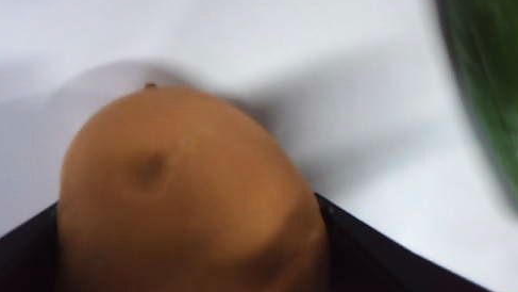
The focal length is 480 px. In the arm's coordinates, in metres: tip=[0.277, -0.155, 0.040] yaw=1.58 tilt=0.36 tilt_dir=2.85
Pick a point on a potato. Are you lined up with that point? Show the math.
Potato: at (188, 231)
Where the gripper would land: (190, 212)
Gap right in the picture ≈ -0.005 m
Gap up in the picture ≈ 0.006 m (measured in the arm's xy plane; from this camera angle, the point appears below the landing spot)
Picture right, in the arm's axes = (cos(yaw), sin(yaw)) = (cos(1.58), sin(1.58)) = (-0.009, 1.000)
Picture up, in the arm's axes = (-sin(yaw), cos(yaw)) = (-1.000, -0.009)
Move = gap right × picture right + gap up × picture up = -0.005 × (-0.009, 1.000) + 0.006 × (-1.000, -0.009) = (-0.006, -0.005) m
Goal = tip + move = (0.277, -0.155) + (-0.006, -0.005) = (0.271, -0.160) m
Distance to move = √((-0.006)² + (-0.005)²) = 0.008 m
Lined up (within 0.02 m)? 0.008 < 0.02, so yes
